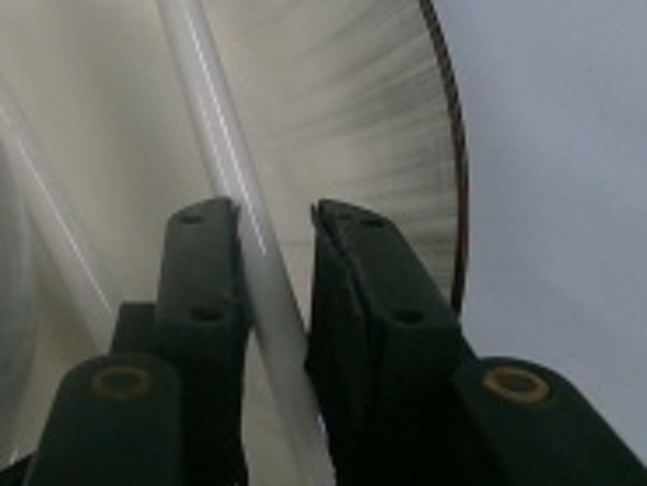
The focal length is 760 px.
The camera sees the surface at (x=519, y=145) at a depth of 6.0 inches.
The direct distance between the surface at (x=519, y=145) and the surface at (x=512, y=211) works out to 0.5 inches.
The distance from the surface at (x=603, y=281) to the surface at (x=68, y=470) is 4.8 inches.
